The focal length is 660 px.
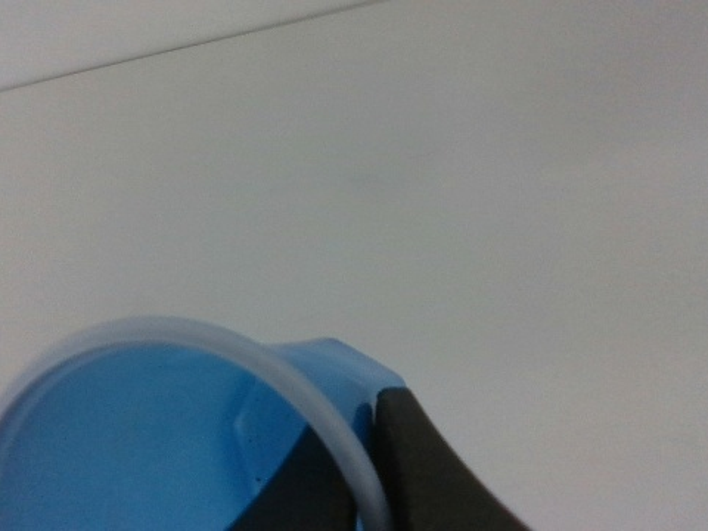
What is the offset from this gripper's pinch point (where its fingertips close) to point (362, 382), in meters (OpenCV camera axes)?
(0.002, 0.018, 0.169)

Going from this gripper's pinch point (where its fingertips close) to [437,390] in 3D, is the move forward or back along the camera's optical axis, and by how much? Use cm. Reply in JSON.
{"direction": "forward", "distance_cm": 16.4}

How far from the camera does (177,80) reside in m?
0.347

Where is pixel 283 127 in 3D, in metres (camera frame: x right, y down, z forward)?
(-0.035, -0.068, 0.327)

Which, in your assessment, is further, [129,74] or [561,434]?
[129,74]

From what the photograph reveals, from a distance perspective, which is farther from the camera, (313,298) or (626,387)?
(313,298)

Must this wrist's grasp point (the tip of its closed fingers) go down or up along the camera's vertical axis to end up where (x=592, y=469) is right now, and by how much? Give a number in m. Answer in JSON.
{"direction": "down", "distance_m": 0.046}

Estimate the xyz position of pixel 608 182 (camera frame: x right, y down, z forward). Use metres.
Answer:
(0.108, -0.035, 0.290)

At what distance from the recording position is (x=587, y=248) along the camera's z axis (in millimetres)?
285

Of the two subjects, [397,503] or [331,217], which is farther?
[331,217]

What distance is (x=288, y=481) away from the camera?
8.5 cm

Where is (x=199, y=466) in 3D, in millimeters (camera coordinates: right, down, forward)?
(-33, 44, 143)

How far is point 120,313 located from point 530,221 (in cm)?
19.7

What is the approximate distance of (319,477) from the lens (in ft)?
0.281

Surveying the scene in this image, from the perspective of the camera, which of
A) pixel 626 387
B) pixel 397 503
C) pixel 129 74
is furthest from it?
pixel 129 74

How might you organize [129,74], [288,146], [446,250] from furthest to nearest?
1. [129,74]
2. [288,146]
3. [446,250]

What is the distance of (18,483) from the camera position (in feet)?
0.445

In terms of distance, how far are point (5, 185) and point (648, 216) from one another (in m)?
0.319

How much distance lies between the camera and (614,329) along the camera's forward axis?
10.83 inches

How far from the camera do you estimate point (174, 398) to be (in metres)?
0.144

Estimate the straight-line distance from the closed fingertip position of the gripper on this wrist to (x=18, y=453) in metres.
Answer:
0.075

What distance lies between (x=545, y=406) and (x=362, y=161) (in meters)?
0.135

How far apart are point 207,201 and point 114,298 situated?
66 mm

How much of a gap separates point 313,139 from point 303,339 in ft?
0.320

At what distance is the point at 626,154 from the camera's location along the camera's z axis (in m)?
0.292

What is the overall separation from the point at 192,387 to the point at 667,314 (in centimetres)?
20.4

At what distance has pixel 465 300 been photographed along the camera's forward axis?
290 millimetres
